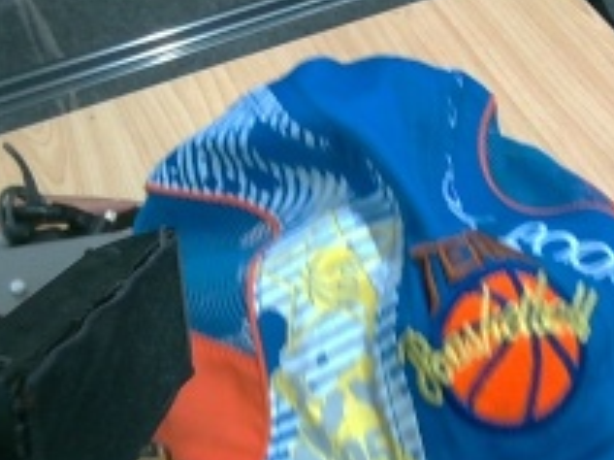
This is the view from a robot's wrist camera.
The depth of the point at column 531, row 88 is 497 millimetres.
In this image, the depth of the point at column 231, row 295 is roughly 164 millimetres.
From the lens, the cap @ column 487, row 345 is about 123 millimetres away.
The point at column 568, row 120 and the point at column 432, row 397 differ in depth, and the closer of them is the point at column 432, row 397.
